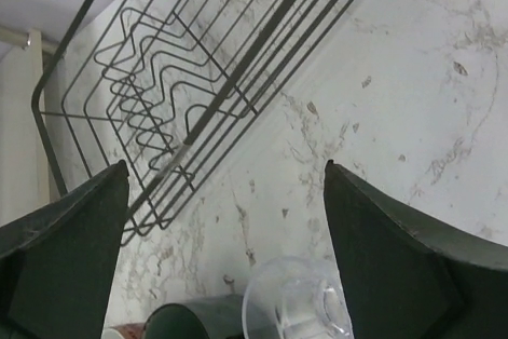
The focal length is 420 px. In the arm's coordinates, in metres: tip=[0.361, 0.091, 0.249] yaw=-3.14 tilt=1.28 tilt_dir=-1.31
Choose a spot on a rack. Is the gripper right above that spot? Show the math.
Rack: at (201, 50)
Spot straight below the gripper: (429, 213)
Gap right in the picture ~ -0.231 m
Gap up in the picture ~ 0.208 m
Picture right, in the arm's axes = (cos(yaw), sin(yaw)) = (cos(-3.14), sin(-3.14)) = (-1.000, -0.002)
Picture up, in the arm's axes = (-sin(yaw), cos(yaw)) = (0.002, -1.000)
Move = gap right * picture right + gap up * picture up = -0.231 * (-1.000, -0.002) + 0.208 * (0.002, -1.000) = (0.231, -0.208) m
Goal = tip + move = (0.361, 0.091) + (0.231, -0.208) = (0.592, -0.117) m
Distance to move = sqrt(0.231**2 + (-0.208)**2) = 0.311 m
Lined up (within 0.02 m)? 0.311 >= 0.02, so no
